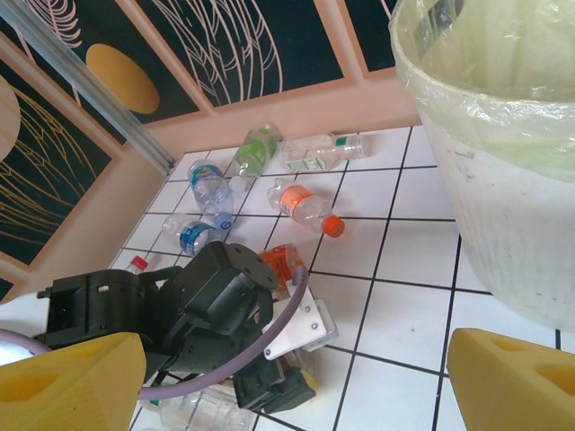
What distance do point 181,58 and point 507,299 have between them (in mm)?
667

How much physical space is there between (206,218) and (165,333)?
475mm

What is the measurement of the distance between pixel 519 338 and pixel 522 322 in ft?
0.06

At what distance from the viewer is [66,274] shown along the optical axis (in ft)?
2.59

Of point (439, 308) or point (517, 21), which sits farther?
point (439, 308)

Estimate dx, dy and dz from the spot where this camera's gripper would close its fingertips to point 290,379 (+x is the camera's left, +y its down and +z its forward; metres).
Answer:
(-0.001, 0.132, 0.273)

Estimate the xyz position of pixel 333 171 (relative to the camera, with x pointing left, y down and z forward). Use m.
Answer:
(-0.084, -0.087, 0.641)

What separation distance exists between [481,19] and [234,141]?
60.2 cm

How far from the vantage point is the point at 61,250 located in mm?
784

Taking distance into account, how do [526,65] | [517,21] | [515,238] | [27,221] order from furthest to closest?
[27,221]
[526,65]
[517,21]
[515,238]

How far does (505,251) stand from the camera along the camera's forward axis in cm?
28.0

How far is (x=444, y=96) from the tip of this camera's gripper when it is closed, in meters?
0.16

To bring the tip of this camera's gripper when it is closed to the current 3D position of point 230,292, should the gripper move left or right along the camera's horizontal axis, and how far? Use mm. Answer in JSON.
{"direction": "left", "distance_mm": 47}

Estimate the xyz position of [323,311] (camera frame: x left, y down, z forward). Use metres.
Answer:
(-0.037, 0.092, 0.356)

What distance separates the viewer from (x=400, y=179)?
1.832ft

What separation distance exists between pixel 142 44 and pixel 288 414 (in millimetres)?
692

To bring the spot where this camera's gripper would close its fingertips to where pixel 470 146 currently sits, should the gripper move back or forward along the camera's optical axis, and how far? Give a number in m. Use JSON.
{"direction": "forward", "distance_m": 0.104}

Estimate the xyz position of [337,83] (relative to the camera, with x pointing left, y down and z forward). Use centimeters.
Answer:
(-8.7, -23.5, 61.1)

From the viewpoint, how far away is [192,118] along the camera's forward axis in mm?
826

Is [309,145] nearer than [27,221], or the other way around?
[309,145]

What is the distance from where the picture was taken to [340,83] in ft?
2.00

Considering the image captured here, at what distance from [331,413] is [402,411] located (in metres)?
0.08

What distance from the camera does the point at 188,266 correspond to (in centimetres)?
29.5

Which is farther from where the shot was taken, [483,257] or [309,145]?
[309,145]

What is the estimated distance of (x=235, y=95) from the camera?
71.6cm

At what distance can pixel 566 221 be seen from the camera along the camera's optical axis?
0.20 meters

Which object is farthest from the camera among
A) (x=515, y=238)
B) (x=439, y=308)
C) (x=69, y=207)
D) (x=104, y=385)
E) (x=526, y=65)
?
(x=69, y=207)
